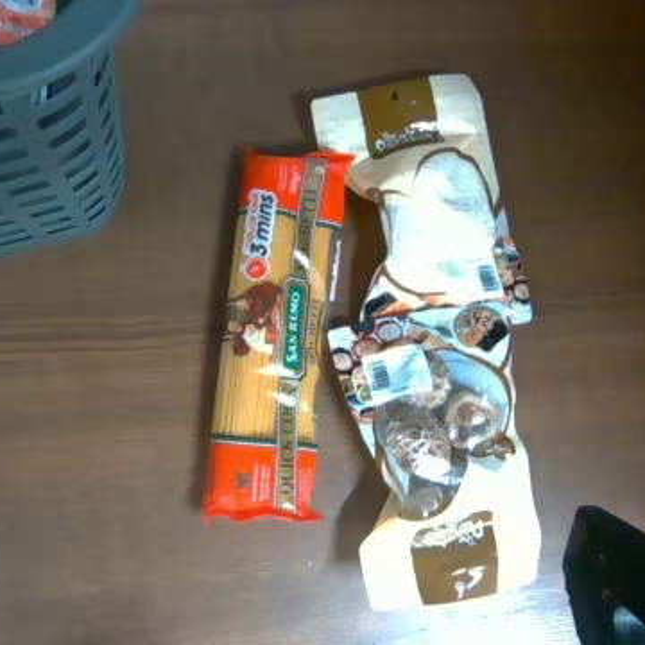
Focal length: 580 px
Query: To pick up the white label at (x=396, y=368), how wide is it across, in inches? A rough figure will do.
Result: 2 inches
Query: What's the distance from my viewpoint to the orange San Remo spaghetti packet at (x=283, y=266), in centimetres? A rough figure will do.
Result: 46 centimetres
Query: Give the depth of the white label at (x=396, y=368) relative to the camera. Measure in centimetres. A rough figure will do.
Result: 47 centimetres
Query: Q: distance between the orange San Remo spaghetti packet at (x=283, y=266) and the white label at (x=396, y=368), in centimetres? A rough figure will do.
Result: 12 centimetres
